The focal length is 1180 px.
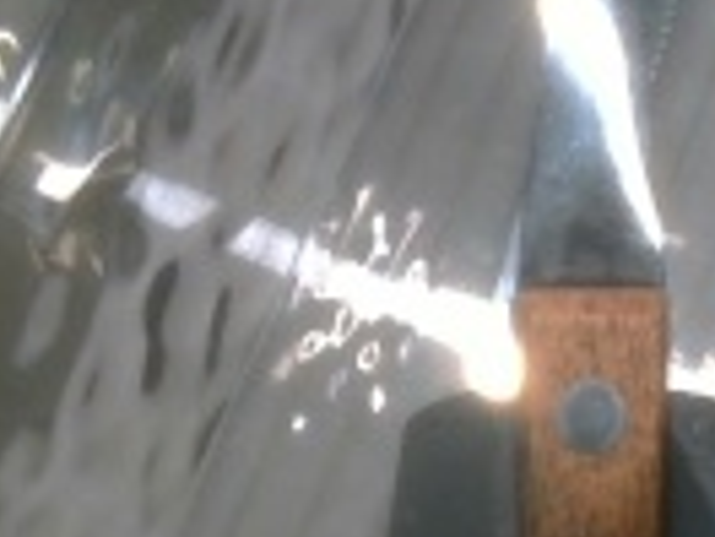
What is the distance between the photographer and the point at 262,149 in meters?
0.16

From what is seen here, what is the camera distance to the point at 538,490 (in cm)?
8.7

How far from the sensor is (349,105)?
0.18 meters

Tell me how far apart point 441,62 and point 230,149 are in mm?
48

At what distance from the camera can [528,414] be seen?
0.286 feet

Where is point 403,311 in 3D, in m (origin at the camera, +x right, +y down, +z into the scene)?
(0.007, 0.007, 0.178)

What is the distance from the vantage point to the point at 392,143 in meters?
0.19

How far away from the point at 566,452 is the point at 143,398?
0.08m

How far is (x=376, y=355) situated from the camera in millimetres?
177

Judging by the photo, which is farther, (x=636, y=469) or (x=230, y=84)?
(x=230, y=84)

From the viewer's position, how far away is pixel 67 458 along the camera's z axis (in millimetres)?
141

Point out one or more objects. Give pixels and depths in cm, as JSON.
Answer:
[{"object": "knife", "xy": [593, 431], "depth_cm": 8.7}]

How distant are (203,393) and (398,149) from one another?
1.93 inches

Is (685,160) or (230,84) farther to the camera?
(685,160)

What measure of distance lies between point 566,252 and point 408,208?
9.4cm

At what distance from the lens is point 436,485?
85 mm

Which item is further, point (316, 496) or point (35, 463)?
point (316, 496)

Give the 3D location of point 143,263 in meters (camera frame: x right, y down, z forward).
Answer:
(-0.025, 0.000, 0.144)
